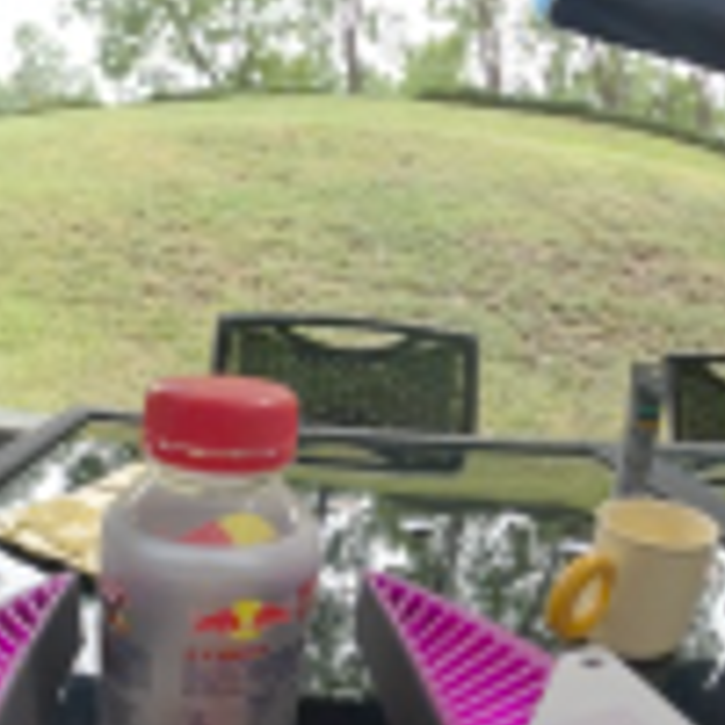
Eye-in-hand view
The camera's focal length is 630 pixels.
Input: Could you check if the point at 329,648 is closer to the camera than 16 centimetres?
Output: no
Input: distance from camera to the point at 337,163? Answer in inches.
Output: Its depth is about 183.0 inches.
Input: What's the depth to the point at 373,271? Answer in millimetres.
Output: 3766 millimetres, roughly.
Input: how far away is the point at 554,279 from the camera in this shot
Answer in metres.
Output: It's about 3.943 metres away.
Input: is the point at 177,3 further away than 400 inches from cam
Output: no
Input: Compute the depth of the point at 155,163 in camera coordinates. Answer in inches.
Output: 175.0 inches.
